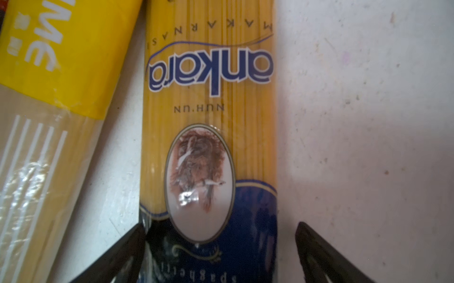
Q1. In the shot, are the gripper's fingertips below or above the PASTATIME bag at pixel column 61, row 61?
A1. below

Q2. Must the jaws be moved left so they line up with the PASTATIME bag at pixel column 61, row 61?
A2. yes

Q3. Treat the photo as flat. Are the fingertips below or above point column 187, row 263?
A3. above

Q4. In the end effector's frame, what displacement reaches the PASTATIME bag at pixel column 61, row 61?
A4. left 0.088 metres / up 0.086 metres / forward 0.033 metres

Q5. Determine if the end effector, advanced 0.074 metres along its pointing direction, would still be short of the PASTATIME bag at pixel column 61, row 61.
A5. no

